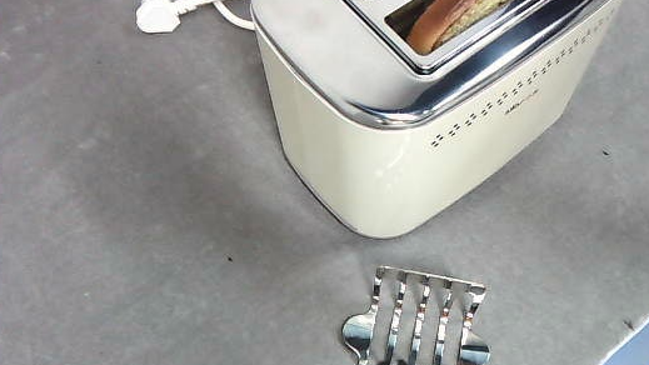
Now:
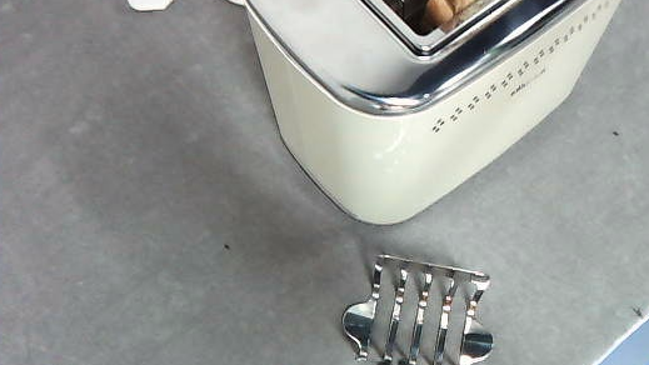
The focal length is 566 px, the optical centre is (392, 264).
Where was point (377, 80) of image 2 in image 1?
[379, 96]
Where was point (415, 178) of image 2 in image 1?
[415, 192]
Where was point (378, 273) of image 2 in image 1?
[377, 285]
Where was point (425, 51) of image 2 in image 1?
[425, 70]
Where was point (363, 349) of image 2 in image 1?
[362, 359]
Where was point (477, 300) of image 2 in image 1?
[473, 312]
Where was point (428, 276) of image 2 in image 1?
[426, 289]
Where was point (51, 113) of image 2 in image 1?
[61, 129]
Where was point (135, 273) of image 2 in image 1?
[140, 284]
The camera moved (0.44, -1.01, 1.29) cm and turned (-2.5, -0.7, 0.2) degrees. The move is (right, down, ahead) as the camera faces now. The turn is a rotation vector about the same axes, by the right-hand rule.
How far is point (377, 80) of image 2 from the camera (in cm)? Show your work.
Match in image 1: (379, 96)
Lens distortion: small
With the camera's turn undone = (379, 96) rotated by (2.5, 0.7, -0.2) degrees = (385, 69)
Shift in y = 69 - 80 = -11 px
Pixels from centre = 69 - 264 = -195 px
Depth = (focal length · move down - pixels from centre · move ahead) / shift = (566 · (-1.01) - (-195) · 1.29) / (-11) = (-571.66 - (-251.55)) / (-11) = -320.11 / (-11) = 29.1 cm
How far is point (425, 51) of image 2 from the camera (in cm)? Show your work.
Match in image 1: (425, 70)
Lens distortion: small
With the camera's turn undone = (425, 70) rotated by (2.5, 0.7, -0.2) degrees = (432, 42)
Shift in y = 42 - 51 = -9 px, too small to triangulate
Estimated depth ≈ 30.5 cm
